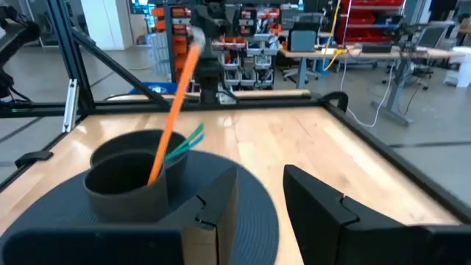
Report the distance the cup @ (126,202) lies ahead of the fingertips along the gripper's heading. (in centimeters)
about 8 cm

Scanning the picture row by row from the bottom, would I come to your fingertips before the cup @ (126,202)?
no

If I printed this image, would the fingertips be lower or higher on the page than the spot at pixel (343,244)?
higher

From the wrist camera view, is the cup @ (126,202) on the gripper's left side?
yes

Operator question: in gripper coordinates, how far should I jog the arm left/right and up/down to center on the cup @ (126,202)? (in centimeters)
left 11 cm and down 8 cm

